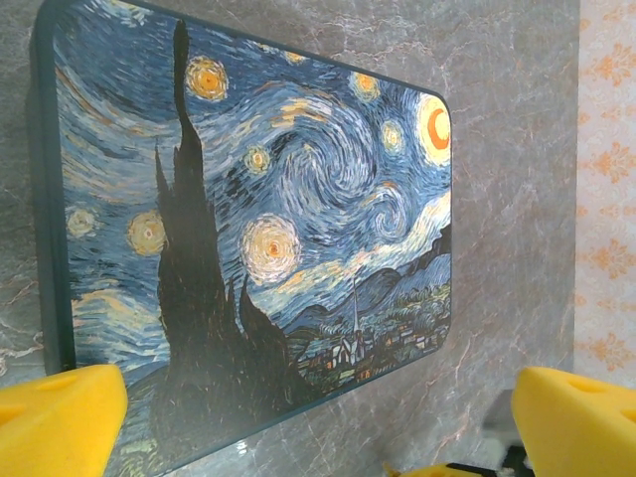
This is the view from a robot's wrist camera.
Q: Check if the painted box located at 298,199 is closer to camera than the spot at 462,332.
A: Yes.
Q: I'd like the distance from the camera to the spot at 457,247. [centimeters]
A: 35.1 centimeters.
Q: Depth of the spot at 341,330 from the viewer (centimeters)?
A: 15.3 centimeters.
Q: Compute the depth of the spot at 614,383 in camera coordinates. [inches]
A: 22.7 inches.
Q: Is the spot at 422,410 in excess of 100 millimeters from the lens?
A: Yes.
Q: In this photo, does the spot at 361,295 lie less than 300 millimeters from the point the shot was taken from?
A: Yes.
